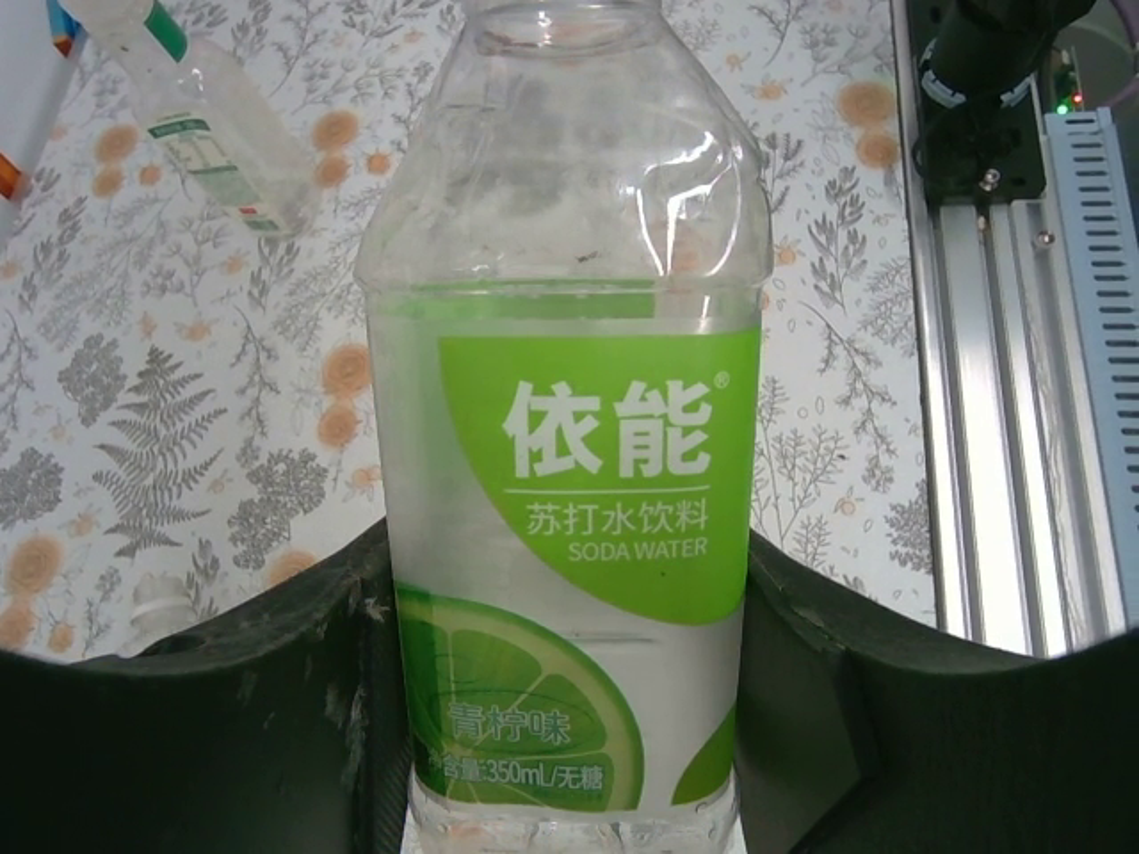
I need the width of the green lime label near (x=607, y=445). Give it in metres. 0.037 m
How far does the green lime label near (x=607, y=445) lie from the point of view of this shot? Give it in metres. 0.087 m
